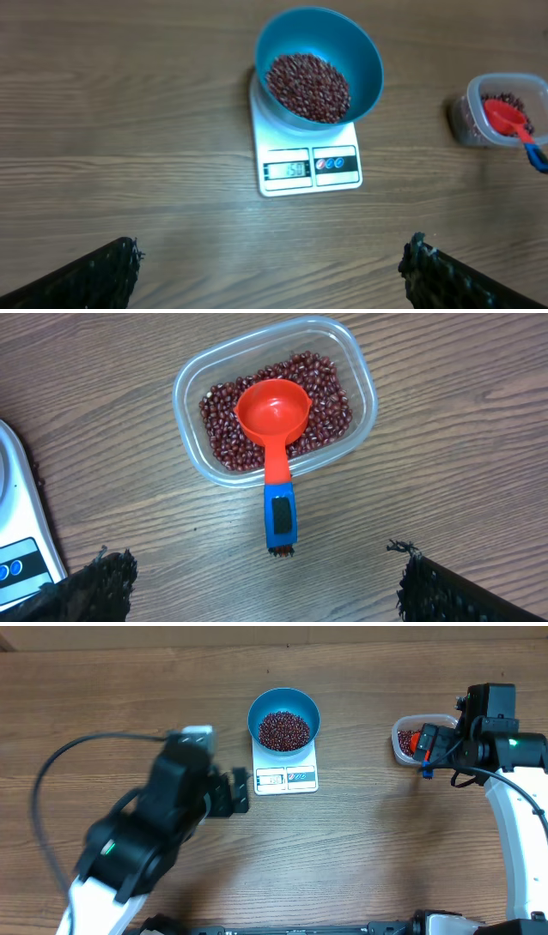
Question: offset fingertips→the red scoop @ 273,414, gripper frame, all three axes
No need to be exact.
Answer: Right: 0.00 m; up: 0.01 m; forward: 0.19 m.

